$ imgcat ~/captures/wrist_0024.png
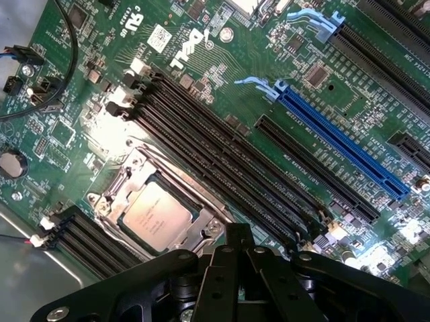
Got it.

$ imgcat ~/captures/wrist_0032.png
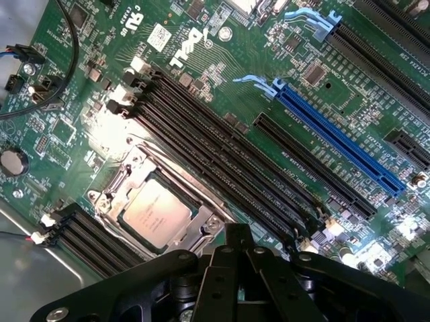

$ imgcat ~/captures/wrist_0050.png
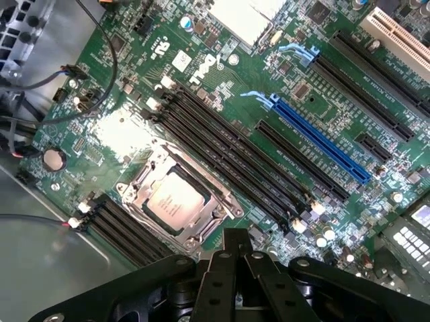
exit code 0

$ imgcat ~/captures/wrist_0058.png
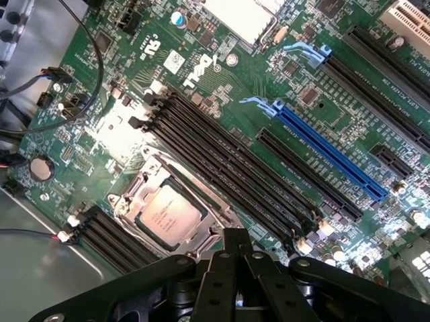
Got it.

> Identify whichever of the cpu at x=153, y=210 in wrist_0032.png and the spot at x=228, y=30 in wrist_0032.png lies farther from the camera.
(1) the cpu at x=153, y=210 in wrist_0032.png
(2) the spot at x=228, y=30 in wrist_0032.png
(1)
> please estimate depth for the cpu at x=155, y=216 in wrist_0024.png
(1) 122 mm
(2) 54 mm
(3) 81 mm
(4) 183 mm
(4)
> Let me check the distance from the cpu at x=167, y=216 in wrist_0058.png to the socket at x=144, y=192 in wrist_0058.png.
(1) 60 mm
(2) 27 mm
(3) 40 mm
(2)
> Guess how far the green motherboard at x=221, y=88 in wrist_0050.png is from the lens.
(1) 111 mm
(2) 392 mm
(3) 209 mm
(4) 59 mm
(3)
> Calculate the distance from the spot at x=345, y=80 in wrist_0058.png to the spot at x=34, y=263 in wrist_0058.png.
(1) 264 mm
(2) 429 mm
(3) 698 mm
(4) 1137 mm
(1)
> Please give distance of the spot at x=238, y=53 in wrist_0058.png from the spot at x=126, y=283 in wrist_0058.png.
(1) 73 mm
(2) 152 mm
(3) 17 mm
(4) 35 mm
(2)
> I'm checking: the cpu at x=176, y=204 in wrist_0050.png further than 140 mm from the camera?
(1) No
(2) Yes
(2)
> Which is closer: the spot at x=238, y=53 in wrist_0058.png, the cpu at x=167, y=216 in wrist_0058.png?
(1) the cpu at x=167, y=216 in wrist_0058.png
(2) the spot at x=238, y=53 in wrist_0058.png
(2)
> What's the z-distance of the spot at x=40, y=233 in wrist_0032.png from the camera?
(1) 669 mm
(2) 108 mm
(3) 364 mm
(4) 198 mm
(4)
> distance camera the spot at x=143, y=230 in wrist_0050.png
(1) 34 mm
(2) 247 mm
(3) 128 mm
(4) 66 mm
(2)
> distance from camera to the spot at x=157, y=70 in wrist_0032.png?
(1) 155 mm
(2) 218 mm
(1)
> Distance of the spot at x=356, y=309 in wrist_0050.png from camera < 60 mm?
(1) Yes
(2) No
(2)
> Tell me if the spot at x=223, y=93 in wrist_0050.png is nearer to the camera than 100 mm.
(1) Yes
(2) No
(2)
